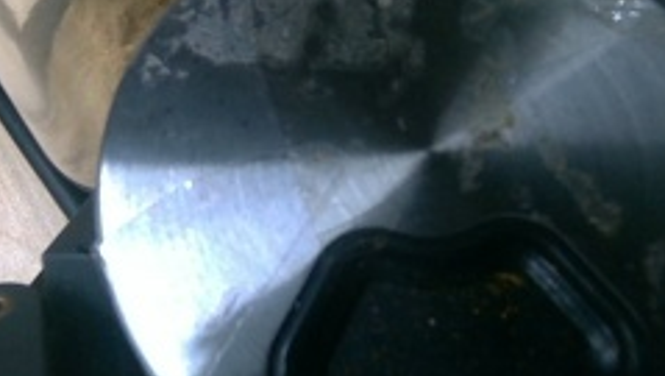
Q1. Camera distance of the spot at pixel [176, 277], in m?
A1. 0.068 m

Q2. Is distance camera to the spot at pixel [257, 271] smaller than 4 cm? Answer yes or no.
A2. No

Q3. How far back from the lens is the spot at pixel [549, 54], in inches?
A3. 2.9 in

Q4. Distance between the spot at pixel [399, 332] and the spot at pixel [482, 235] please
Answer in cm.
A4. 1.4 cm

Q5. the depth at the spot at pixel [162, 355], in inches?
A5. 2.6 in

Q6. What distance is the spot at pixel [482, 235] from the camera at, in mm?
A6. 68 mm

